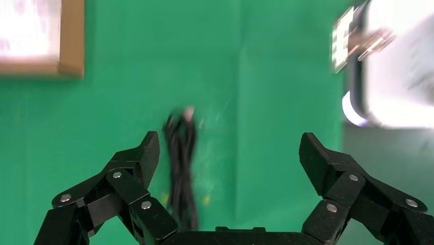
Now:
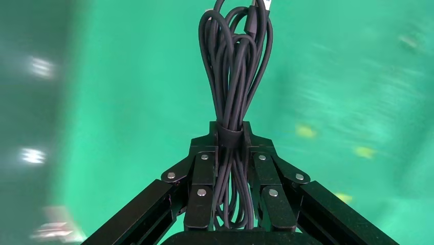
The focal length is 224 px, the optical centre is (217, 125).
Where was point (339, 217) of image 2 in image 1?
on the gripper
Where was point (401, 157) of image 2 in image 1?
[223, 200]
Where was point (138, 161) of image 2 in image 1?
out of view
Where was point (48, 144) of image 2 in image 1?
out of view
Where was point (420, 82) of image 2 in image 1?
[212, 148]
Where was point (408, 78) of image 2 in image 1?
[204, 147]
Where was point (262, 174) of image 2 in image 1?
on the gripper
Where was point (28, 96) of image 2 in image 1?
out of view
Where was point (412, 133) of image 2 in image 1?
[222, 182]
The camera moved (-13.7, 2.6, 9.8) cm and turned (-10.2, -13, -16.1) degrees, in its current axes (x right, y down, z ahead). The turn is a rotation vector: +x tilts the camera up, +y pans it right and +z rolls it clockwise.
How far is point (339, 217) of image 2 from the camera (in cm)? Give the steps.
Same point in image 1: it moves with the camera, so can't triangulate
Estimated depth ≈ 8.4 cm
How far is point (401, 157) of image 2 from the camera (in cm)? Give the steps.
Same point in image 1: (223, 200)
Lens distortion: small
With the camera's turn undone = (223, 200) rotated by (10.2, 13, 16.1) degrees = (258, 165)
Disparity in x = 258 - 401 = -143 px
Pixels from centre = 258 - 217 = 41 px
Depth = (focal length × move right - pixels from centre × move ahead) / disparity = (224 × (-13.7) - 41 × 9.8) / (-143) = (-3068.8 - 401.8) / (-143) = -3470.6 / (-143) = 24.3 cm
